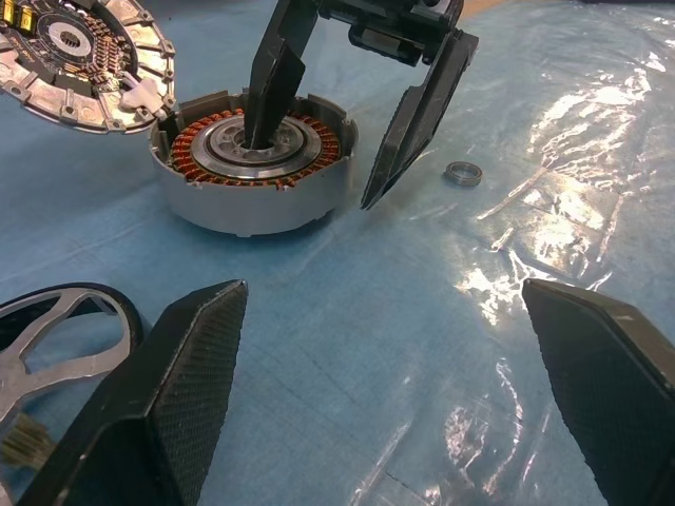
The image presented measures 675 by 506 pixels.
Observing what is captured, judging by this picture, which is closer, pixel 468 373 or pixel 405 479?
pixel 405 479

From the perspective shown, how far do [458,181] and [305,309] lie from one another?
11.8cm

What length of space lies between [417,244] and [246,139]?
91 mm

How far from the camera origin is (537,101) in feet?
1.025

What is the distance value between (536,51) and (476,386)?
387mm

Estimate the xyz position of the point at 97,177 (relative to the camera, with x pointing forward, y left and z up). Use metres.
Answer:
(0.217, 0.127, 0.042)

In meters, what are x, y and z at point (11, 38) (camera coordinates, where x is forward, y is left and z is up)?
(0.159, 0.128, 0.085)

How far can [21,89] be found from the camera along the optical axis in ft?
0.497

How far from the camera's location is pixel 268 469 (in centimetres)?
11.6

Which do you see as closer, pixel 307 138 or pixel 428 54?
pixel 428 54

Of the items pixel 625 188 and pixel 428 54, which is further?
pixel 625 188

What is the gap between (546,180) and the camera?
0.233 meters

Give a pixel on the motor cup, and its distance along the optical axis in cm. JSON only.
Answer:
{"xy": [253, 170], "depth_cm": 17.8}

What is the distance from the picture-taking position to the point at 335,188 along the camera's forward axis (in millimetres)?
184

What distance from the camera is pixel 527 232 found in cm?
19.8

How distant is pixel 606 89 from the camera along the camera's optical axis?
0.338 metres

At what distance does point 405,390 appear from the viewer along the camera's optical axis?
135 mm

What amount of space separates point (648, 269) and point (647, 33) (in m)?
0.430
